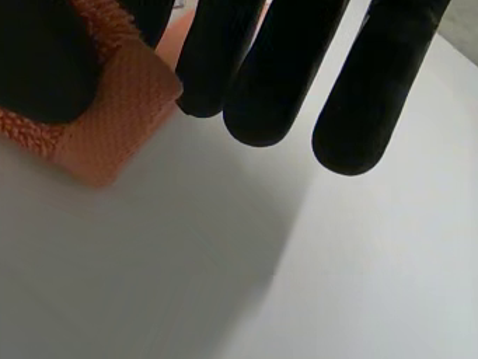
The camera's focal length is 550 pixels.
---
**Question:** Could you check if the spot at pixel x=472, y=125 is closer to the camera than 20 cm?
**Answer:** no

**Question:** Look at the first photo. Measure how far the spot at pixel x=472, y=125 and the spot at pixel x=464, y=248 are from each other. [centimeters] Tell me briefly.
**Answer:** Roughly 17.0 cm in a straight line.

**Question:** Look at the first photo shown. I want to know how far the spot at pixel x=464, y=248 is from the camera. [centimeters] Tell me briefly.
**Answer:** 27.6 cm.

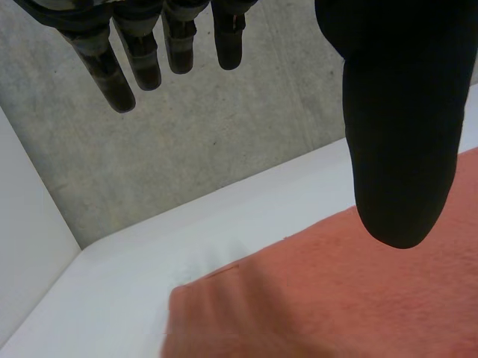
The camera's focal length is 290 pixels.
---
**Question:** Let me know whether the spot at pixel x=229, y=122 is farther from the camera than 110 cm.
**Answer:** no

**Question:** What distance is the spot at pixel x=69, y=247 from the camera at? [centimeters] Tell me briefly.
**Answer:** Around 58.4 cm.

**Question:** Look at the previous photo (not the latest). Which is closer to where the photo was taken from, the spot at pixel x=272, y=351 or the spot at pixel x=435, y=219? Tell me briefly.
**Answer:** the spot at pixel x=272, y=351

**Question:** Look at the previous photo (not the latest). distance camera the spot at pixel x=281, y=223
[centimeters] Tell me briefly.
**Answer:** Maybe 20.7 cm.

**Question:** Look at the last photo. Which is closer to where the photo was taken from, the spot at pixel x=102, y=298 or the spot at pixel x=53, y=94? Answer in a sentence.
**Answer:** That's the spot at pixel x=102, y=298.

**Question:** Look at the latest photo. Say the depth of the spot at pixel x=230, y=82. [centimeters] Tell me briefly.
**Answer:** 63.1 cm or so.

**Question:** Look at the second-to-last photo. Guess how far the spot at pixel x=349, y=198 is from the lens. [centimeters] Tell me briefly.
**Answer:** 24.4 cm.

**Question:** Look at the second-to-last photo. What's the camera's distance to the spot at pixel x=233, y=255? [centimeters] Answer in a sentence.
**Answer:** The depth is 18.3 cm.

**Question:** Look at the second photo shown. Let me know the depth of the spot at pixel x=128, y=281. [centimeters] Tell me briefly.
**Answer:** Looks like 40.0 cm.

